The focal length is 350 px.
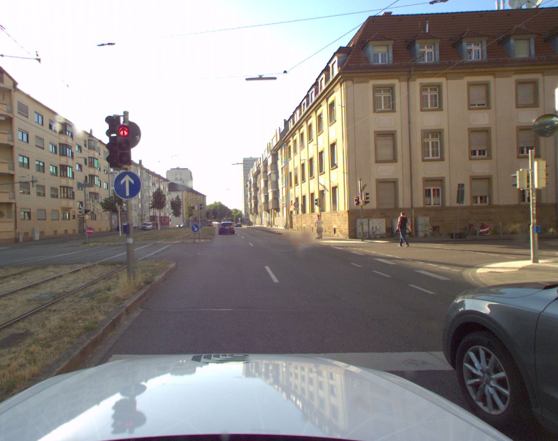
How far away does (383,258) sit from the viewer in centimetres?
1383

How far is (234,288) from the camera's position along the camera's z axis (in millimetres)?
7806

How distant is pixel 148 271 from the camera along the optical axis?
918cm

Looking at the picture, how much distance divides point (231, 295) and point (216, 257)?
7416 millimetres

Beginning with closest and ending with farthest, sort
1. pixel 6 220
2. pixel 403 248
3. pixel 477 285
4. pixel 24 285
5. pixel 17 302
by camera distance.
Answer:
pixel 477 285 → pixel 17 302 → pixel 24 285 → pixel 403 248 → pixel 6 220

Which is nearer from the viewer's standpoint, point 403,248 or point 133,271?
point 133,271

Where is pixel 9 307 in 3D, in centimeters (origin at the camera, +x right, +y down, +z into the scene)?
(-489, 156, 564)

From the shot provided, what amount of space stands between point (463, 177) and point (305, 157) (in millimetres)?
14450

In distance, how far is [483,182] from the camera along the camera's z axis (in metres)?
28.0

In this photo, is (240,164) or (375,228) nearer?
(375,228)

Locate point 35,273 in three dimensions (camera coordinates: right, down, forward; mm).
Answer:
(-7388, 1604, 9579)

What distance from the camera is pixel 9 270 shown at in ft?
33.9

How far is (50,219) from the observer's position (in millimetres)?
38395

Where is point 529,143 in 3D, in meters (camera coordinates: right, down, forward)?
(17.18, -5.35, 28.43)

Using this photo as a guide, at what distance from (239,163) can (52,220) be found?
78.6ft

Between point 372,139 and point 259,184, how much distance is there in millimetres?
51880

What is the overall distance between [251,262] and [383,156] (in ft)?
58.0

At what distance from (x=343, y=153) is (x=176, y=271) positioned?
1942 cm

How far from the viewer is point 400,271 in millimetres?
10740

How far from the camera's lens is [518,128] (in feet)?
92.3

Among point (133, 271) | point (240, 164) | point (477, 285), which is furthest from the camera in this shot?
point (240, 164)

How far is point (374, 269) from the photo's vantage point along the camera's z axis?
11.2 meters
